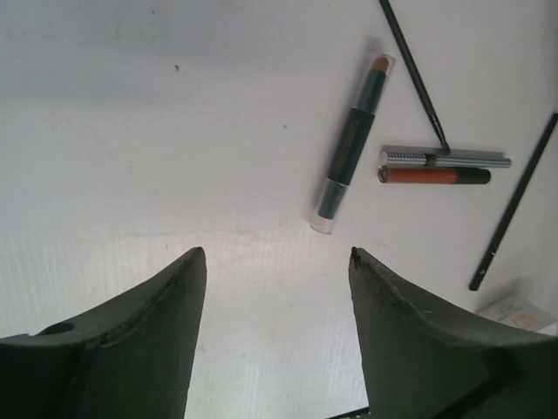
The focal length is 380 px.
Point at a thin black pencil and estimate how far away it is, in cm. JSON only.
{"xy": [480, 272], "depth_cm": 35.9}
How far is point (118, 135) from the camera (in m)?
0.203
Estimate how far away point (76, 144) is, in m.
0.197
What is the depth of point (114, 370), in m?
0.067
